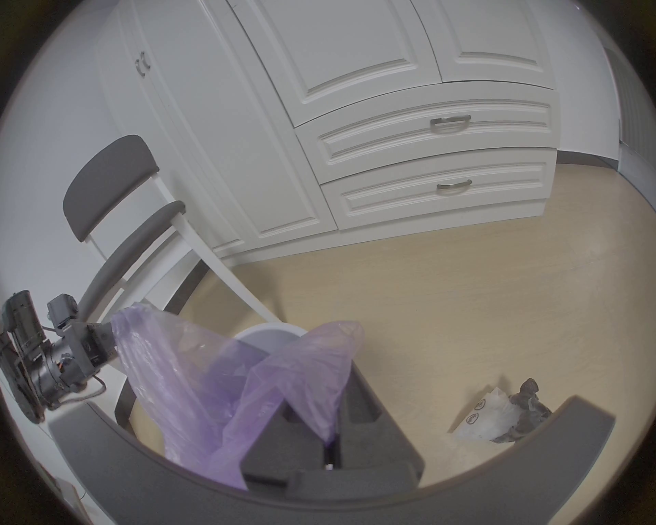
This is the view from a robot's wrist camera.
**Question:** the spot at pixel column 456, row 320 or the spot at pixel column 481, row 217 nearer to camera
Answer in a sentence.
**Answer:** That's the spot at pixel column 456, row 320.

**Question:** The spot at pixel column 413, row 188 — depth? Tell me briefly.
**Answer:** Looks like 46.9 centimeters.

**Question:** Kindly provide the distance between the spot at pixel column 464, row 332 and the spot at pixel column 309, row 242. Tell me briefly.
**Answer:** roughly 60.3 centimeters

